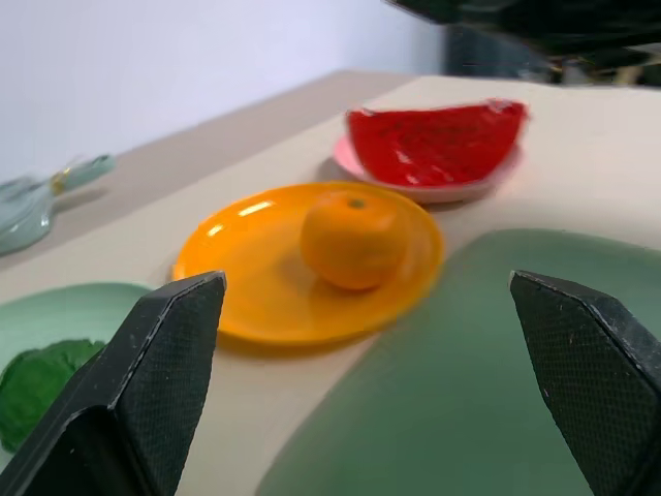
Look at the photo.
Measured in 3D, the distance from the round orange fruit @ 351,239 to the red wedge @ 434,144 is 18.4 cm.
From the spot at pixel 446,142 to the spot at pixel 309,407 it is 29.0 cm.
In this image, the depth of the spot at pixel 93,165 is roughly 45.1 cm.
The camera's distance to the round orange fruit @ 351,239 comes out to 26.7 cm.
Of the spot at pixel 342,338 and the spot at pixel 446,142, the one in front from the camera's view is the spot at pixel 342,338.
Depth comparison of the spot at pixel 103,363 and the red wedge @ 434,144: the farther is the red wedge @ 434,144.
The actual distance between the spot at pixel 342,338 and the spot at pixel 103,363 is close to 19.4 cm.
